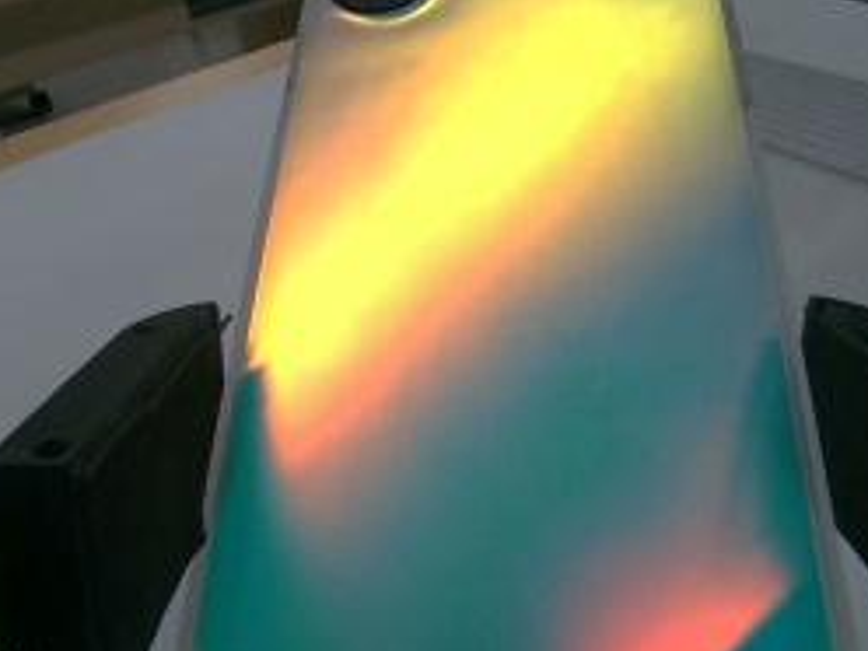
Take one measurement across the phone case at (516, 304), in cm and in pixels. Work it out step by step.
Actual span ≈ 6.2 cm
Endpoints: (250, 304), (775, 304)
Span in the image = 775 − 250 = 525 px
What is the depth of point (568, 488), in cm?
8.0
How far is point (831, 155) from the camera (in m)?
0.32
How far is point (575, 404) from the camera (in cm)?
8.4
